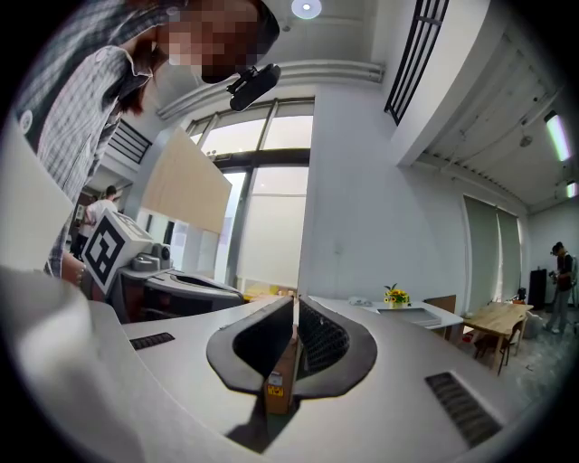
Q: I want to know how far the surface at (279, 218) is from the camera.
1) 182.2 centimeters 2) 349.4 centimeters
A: 1) 182.2 centimeters
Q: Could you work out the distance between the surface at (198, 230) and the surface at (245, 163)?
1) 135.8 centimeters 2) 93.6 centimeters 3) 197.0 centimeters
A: 1) 135.8 centimeters
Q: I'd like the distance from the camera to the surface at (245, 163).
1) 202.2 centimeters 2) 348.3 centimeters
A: 1) 202.2 centimeters
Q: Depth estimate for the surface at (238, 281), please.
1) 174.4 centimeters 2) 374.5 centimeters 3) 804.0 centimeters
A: 1) 174.4 centimeters
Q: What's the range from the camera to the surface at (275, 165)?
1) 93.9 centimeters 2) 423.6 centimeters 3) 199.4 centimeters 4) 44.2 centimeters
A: 3) 199.4 centimeters
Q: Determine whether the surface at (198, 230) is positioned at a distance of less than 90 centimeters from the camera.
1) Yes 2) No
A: 2) No
